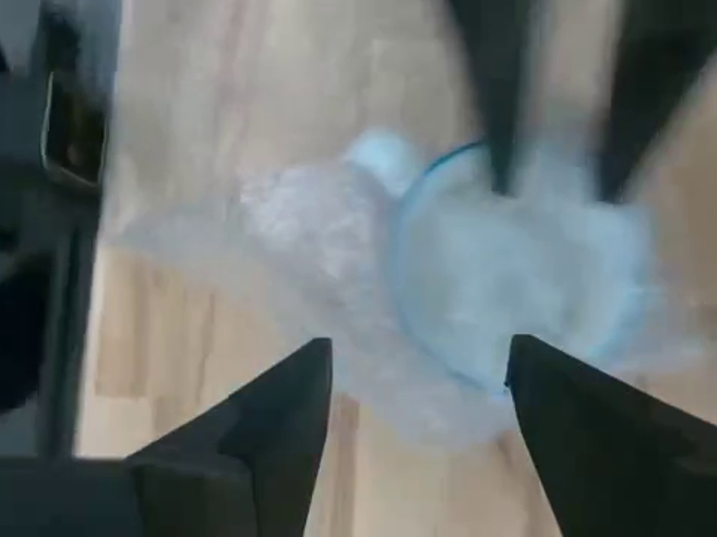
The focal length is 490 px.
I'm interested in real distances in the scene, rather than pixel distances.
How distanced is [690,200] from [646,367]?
0.10m

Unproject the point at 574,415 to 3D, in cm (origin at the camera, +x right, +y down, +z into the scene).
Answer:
(3.5, 2.4, 7.6)

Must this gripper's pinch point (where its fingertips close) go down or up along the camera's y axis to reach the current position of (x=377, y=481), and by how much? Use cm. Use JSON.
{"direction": "down", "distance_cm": 9.1}

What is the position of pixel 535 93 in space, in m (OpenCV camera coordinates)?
(0.106, -0.104, 0.284)

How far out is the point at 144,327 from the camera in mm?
255

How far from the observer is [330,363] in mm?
99

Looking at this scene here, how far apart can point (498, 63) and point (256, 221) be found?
16.2cm

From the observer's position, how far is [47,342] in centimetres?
25.2

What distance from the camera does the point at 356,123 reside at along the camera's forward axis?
0.28 metres

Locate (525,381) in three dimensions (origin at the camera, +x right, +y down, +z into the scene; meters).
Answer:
(0.033, 0.022, 0.095)

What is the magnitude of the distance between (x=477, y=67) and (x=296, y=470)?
125 mm

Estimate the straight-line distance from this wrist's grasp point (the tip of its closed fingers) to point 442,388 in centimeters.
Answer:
15.8

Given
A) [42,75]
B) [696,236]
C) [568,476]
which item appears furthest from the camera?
[696,236]

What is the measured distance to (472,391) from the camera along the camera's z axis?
10.10 inches

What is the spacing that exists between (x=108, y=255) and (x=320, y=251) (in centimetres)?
11.2

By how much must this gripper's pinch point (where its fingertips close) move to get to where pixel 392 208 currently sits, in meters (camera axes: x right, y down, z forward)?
(0.005, -0.053, 0.161)

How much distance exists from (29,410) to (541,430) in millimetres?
259

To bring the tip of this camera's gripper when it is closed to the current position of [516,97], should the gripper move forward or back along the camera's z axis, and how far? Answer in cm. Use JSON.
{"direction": "forward", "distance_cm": 3.5}

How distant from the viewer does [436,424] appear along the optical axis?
25.3cm

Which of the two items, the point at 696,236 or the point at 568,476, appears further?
the point at 696,236

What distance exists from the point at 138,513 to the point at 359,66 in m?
0.28

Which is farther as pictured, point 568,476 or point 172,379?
point 172,379

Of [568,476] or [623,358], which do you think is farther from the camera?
[623,358]

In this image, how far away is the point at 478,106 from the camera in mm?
151

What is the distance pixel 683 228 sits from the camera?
27.5 cm

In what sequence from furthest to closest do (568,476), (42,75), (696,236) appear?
(696,236)
(42,75)
(568,476)

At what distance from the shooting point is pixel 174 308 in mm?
257
